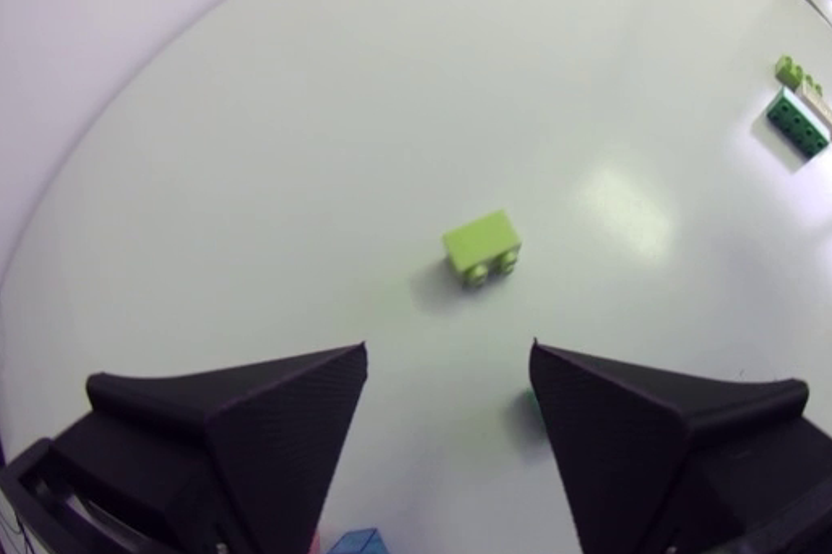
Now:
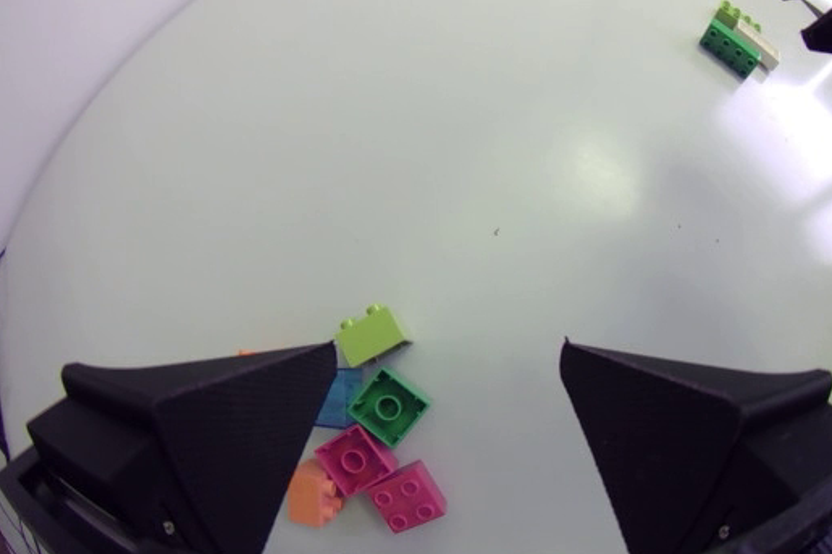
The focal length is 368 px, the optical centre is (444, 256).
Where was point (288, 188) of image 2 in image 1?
[287, 326]
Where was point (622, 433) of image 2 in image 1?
on the gripper
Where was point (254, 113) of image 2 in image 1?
[241, 210]
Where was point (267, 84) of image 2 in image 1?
[255, 168]
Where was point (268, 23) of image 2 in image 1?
[259, 74]
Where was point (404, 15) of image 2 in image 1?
[427, 75]
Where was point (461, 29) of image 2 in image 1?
[501, 102]
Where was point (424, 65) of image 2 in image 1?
[454, 157]
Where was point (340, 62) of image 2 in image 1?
[345, 143]
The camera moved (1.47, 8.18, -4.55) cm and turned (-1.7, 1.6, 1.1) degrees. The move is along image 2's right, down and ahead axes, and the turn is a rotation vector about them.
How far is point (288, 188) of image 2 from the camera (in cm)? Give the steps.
Same point in image 1: (287, 326)
Lens distortion: too large to triangulate
Estimated depth ≈ 23.3 cm
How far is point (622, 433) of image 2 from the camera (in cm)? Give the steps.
Same point in image 1: it moves with the camera, so can't triangulate
Estimated depth ≈ 6.8 cm
